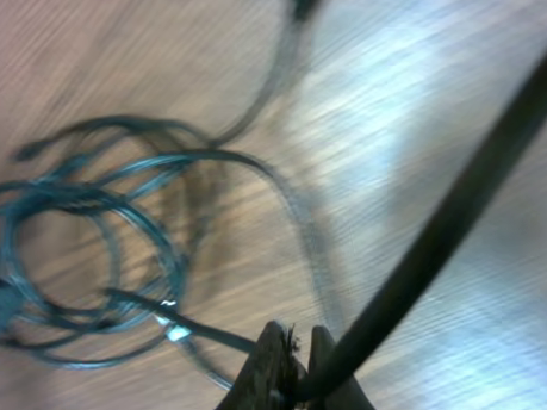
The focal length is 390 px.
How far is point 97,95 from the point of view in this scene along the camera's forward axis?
0.28 meters

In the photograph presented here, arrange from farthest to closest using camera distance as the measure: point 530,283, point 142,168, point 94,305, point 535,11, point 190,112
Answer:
point 94,305, point 142,168, point 190,112, point 530,283, point 535,11

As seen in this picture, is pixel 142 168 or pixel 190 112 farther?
pixel 142 168

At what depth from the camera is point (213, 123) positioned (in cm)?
24.3

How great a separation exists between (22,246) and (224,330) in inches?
7.68

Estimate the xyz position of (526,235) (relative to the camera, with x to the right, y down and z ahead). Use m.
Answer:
(0.128, 0.016, 0.185)

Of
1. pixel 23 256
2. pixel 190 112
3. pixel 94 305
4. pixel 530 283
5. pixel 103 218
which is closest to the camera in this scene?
pixel 530 283

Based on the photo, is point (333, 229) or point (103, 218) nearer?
point (333, 229)

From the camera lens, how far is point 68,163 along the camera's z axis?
299mm

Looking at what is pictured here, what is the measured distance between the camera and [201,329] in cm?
28.3

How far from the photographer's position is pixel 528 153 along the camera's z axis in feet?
0.58

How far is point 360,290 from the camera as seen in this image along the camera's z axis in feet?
0.75

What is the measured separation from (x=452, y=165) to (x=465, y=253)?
4.8cm

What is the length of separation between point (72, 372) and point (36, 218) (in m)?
0.14

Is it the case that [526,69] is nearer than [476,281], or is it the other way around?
[526,69]

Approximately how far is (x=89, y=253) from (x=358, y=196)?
21.5cm

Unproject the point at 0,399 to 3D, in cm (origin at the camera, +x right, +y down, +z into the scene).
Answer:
(-26.8, 19.2, 40.5)

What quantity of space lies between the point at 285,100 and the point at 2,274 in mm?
306

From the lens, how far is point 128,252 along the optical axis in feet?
0.97

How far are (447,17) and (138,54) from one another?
0.609 feet

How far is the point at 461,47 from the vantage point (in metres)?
0.18

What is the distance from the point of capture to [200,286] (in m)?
0.28

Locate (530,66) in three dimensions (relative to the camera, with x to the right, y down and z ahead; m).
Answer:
(0.120, -0.065, 0.169)
